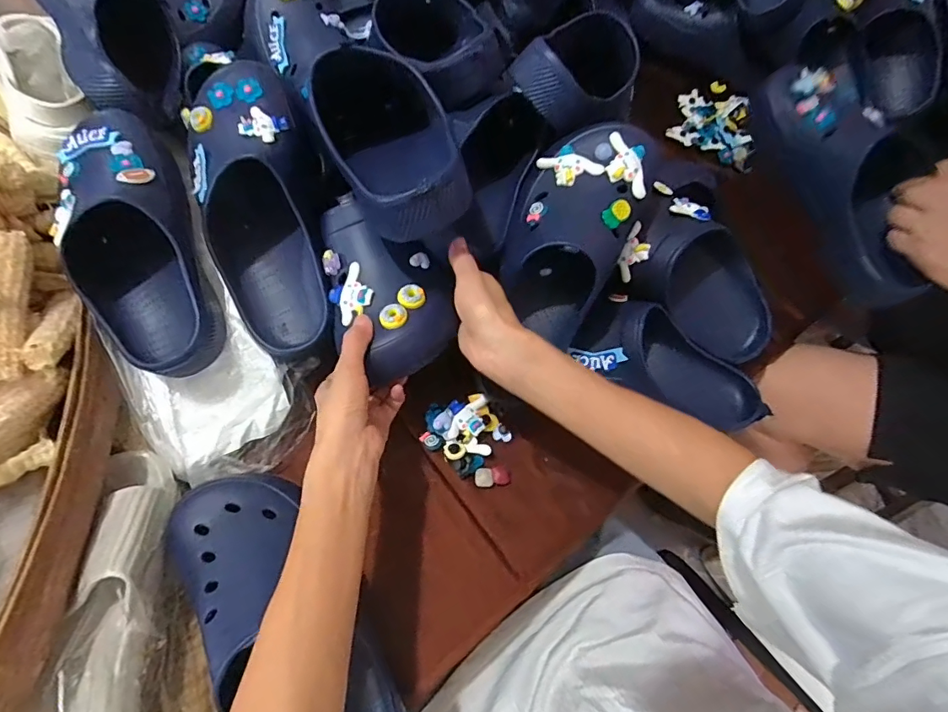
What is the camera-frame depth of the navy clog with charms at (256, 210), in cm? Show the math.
Edges: (226, 66), (304, 358)
Real size across the view ≈ 28.7 cm
Apparent size = √((304 − 226)² + (358 − 66)²) = 302 px
Focal length ≈ 470 px
Depth = focal length × real size ÷ apparent size = 470 × 28.7 ÷ 302 = 44.7 cm
